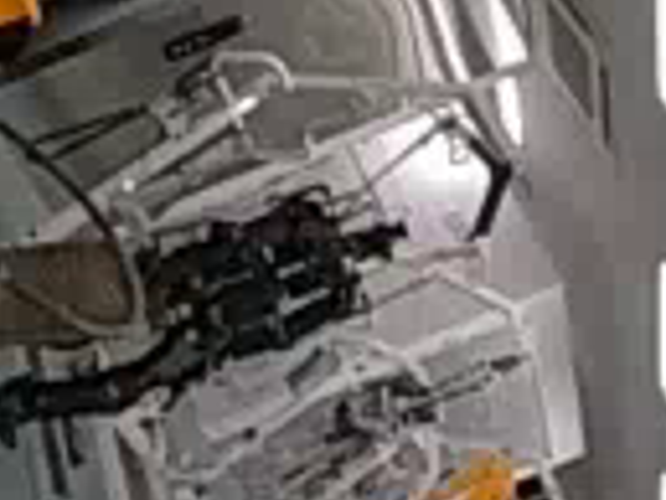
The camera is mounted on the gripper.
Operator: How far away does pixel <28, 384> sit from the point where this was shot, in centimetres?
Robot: 335.2 cm
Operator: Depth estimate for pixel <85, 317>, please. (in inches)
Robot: 84.9 in
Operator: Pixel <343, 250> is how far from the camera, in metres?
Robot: 3.294 m
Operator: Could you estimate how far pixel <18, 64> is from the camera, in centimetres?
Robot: 480.9 cm
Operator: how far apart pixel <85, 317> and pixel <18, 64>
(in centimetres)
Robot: 293.6 cm
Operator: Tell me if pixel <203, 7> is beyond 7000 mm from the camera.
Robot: Nope
